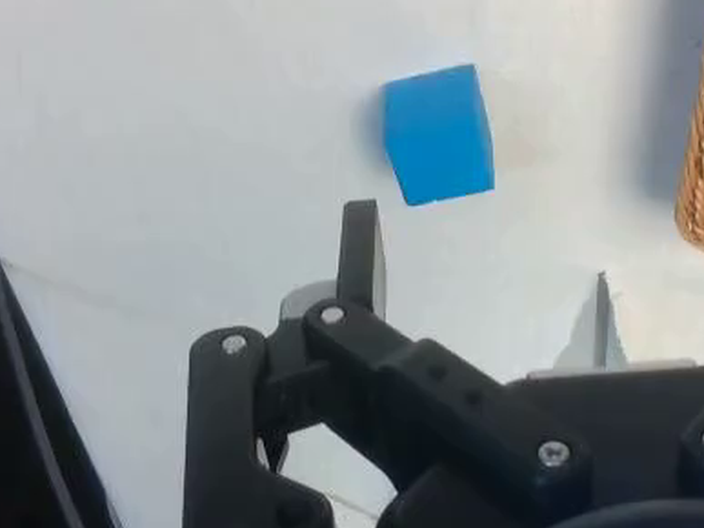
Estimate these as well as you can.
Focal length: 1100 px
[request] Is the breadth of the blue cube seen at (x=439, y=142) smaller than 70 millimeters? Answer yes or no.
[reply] yes
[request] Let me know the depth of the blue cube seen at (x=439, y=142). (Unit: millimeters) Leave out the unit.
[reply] 572
